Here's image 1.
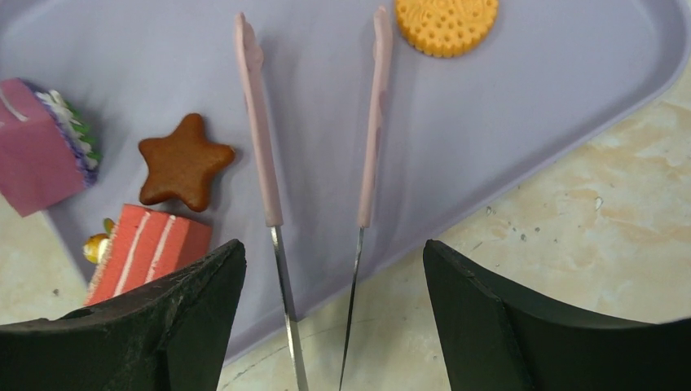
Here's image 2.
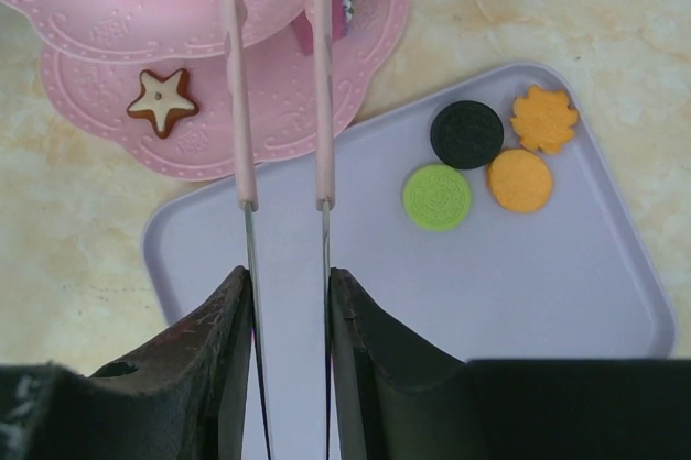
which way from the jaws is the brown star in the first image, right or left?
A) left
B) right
A)
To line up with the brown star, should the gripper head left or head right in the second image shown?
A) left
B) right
A)
